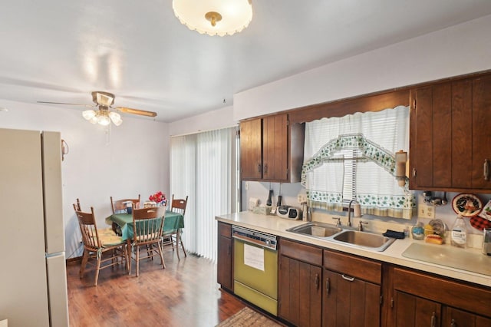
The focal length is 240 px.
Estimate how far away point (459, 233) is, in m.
1.800
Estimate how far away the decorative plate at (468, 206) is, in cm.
181.0
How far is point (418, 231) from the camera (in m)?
1.988
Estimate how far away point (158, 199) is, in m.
3.941
